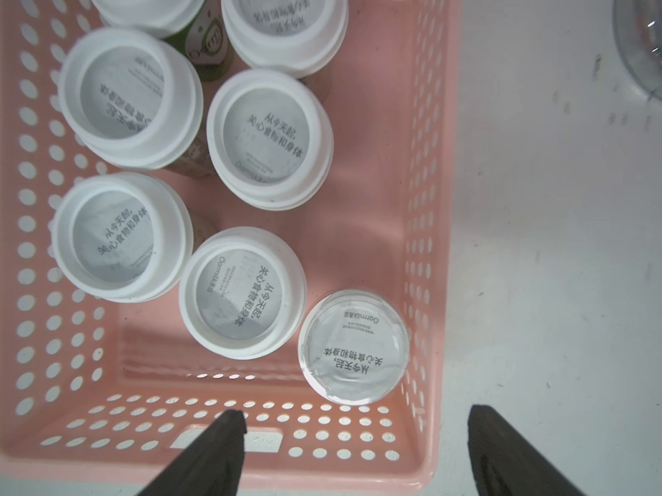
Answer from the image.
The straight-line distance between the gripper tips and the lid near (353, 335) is eight centimetres.
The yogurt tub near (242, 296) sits nine centimetres from the gripper's fingertips.
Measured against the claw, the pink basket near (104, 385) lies left.
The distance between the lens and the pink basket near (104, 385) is twenty-two centimetres.
